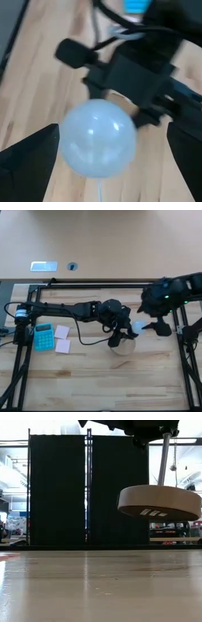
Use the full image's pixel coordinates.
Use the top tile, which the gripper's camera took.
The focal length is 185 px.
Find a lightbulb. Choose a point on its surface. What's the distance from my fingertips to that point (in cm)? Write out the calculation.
Where the fingertips would meet: pixel (119, 132), depth ≈ 10.9 cm
Lightbulb: pixel (98, 138), depth ≈ 12.4 cm
Ahead = object depth - fingertip depth = 12.4 - 10.9 = 1.5 cm
Right of the fingertips ≈ -1.3 cm
Down from the fingertips ≈ 0.7 cm
Distance = √(ahead² + right² + down²) = √(1.5² + (-1.3)² + 0.7²) = 2.1 cm
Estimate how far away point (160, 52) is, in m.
0.180
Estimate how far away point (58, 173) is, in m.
0.461
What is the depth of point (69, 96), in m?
0.521
